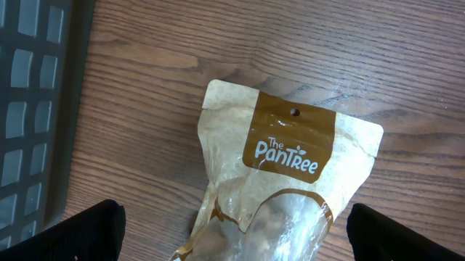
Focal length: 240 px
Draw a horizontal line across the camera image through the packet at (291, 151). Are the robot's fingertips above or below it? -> below
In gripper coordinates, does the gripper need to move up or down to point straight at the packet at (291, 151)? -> down
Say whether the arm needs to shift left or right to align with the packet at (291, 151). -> right
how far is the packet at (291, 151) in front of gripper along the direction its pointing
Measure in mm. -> 88
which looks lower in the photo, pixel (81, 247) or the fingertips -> pixel (81, 247)
